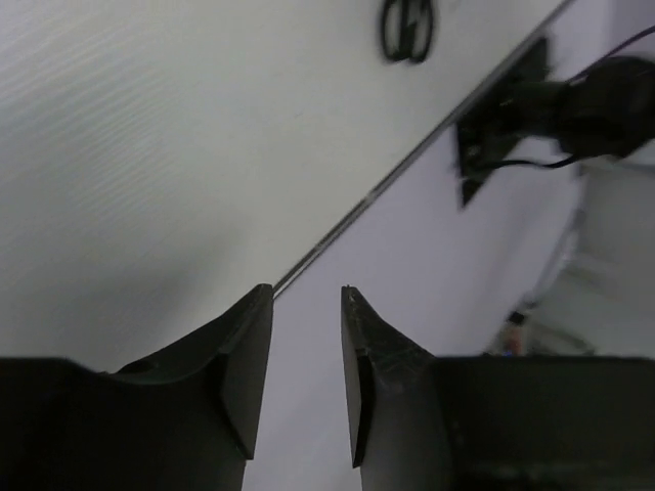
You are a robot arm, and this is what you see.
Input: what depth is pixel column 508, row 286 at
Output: Roughly 77.6 centimeters from the viewpoint.
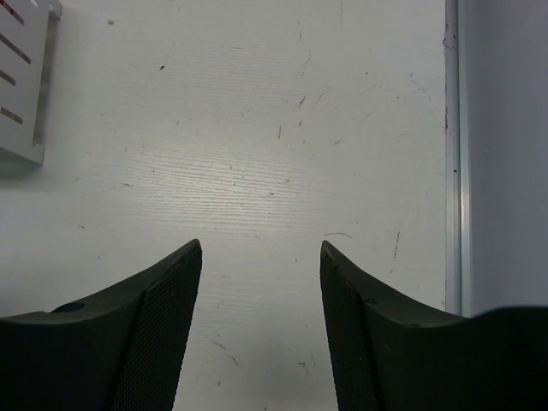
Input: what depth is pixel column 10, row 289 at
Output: Roughly 32.9 centimeters from the viewpoint.
